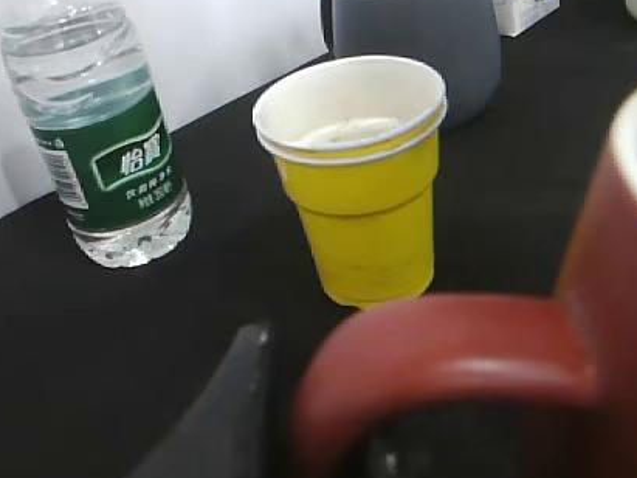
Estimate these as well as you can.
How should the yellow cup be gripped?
Grip it gently around the sides, since too much force could crush its thin walls.
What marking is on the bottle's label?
The green label has white Chinese characters and a barcode.
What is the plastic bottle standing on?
The plastic bottle is standing on a black surface.
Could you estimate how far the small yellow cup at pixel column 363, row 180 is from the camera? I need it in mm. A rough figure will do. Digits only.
269
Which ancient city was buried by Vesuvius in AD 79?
Pompeii was buried by the eruption of Vesuvius in AD 79.
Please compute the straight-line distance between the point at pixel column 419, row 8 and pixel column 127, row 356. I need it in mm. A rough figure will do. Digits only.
223
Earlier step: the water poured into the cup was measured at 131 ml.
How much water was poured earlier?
131 ml
